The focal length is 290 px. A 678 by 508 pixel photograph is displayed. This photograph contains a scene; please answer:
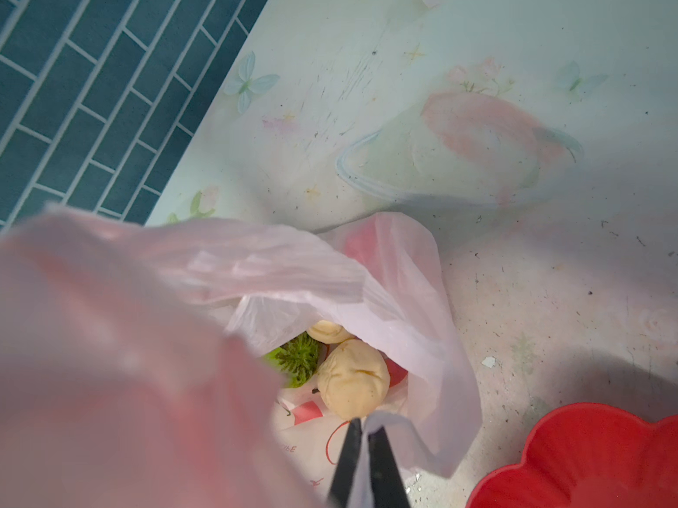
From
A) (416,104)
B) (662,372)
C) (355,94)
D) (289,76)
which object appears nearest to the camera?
(662,372)

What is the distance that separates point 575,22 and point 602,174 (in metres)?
0.178

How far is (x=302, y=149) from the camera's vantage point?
0.442 meters

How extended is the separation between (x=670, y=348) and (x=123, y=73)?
750 millimetres

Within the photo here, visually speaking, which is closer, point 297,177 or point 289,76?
point 297,177

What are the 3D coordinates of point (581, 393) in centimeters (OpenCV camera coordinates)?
(21.0, 11.3, 23.6)

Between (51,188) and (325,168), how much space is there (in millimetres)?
423

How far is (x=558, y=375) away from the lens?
0.246 meters

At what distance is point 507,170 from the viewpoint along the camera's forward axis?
12.16 inches

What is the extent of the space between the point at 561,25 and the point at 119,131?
0.646 m

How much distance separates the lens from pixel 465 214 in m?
0.316

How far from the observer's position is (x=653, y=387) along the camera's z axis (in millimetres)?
217

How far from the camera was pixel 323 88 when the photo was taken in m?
0.454

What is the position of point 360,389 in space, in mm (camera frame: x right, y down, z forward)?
(19, 112, 254)

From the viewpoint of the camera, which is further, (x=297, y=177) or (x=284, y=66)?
(x=284, y=66)

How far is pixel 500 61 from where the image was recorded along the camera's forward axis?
0.345 meters

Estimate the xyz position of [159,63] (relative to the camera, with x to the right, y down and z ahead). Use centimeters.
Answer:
(-29.8, -29.8, 53.3)

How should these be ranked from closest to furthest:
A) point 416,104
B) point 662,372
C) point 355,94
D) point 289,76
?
1. point 662,372
2. point 416,104
3. point 355,94
4. point 289,76

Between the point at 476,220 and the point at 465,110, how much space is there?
13.2cm

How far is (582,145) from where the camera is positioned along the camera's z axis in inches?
11.18

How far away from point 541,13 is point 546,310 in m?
0.327

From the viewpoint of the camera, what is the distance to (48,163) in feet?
1.559
